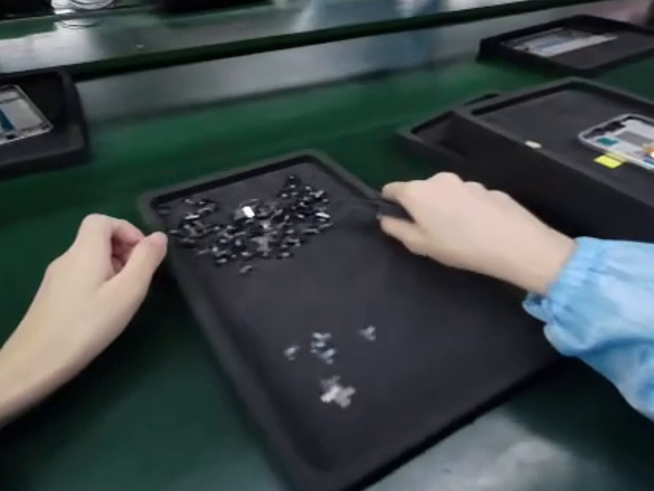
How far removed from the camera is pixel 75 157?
0.40 m

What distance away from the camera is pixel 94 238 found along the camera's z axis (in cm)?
26.9

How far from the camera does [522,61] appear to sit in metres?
0.57

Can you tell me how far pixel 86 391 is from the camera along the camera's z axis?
0.909 ft

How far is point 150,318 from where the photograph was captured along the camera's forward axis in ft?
0.99

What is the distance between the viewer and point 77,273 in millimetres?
253
